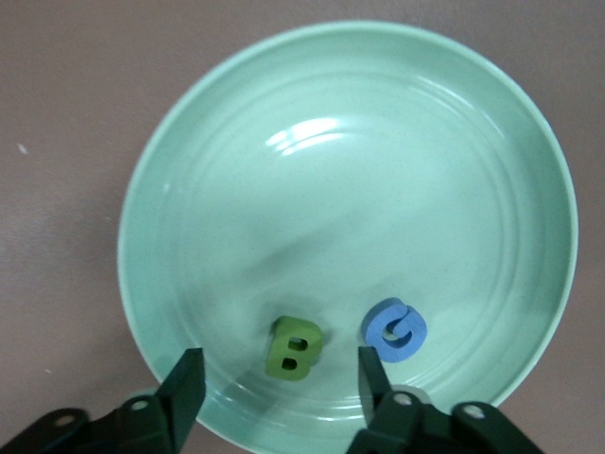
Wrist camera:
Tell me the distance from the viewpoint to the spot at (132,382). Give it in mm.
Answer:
188 millimetres
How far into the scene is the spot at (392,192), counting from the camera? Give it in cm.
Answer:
17.1 centimetres
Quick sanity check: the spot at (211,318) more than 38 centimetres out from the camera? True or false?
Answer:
false
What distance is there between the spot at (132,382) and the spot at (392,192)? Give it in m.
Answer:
0.163 metres
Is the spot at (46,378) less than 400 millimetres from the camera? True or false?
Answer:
true
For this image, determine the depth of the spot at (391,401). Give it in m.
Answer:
0.110 metres
